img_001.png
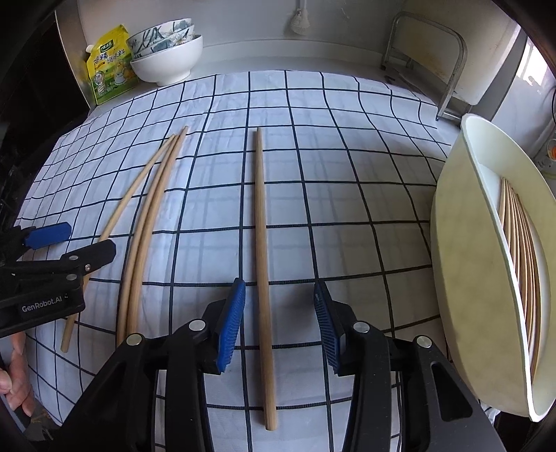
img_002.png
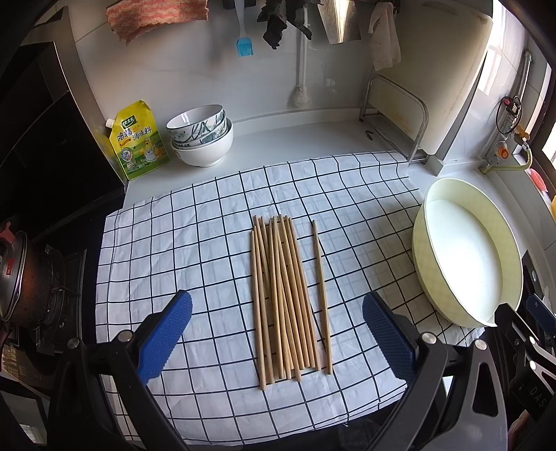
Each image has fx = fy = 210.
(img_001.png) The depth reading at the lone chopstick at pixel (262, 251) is 0.137 meters.
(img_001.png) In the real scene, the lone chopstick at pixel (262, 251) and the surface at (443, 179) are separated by 0.146 meters, point to point.
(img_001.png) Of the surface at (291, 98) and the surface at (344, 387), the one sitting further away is the surface at (291, 98).
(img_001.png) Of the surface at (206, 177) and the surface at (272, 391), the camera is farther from the surface at (206, 177).
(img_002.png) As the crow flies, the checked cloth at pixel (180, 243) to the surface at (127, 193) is 0.237 meters.
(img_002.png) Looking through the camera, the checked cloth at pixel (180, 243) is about 0.333 meters away.
